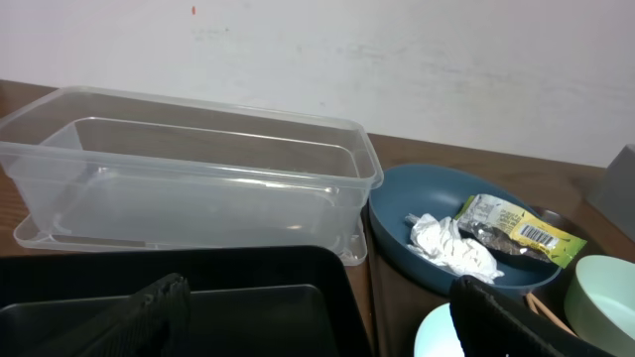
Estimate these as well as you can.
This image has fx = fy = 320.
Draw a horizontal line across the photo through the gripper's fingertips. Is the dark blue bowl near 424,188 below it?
no
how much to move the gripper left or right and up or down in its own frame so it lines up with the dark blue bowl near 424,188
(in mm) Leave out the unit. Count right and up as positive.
[134, -122]
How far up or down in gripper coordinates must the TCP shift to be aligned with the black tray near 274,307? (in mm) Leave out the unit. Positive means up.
-143
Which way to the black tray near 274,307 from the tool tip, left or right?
left
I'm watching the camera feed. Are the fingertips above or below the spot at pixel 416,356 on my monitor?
above
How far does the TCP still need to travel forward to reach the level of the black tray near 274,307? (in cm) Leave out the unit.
12
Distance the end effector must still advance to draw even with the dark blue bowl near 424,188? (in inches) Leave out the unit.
12
